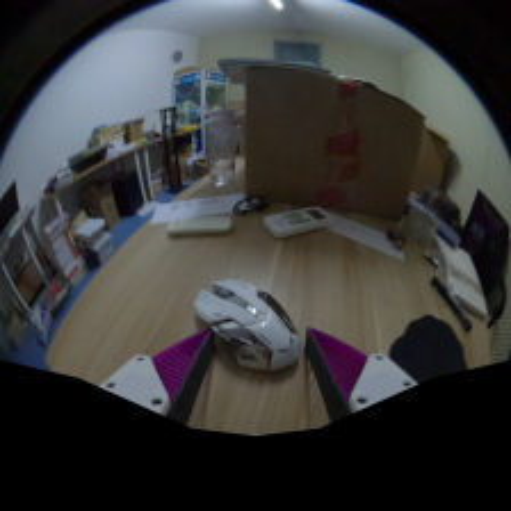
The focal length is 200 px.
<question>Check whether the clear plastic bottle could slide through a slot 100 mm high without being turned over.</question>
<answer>nope</answer>
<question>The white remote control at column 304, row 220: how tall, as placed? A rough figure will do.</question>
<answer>20 mm</answer>
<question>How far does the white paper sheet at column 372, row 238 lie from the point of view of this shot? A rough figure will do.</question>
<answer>350 mm</answer>
